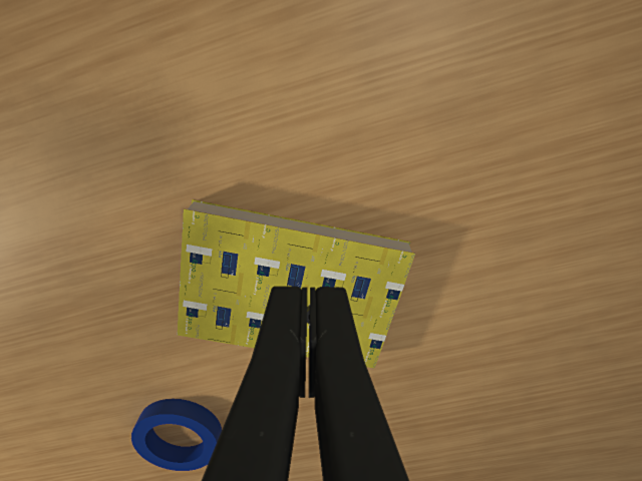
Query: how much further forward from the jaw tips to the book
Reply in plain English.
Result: Looks like 0.239 m.
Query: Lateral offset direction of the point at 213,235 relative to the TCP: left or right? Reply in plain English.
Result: Looks like left.
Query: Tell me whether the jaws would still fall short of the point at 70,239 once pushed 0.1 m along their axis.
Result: Yes.
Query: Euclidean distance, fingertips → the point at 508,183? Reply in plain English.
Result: Approximately 0.320 m.
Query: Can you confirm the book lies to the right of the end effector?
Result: No.
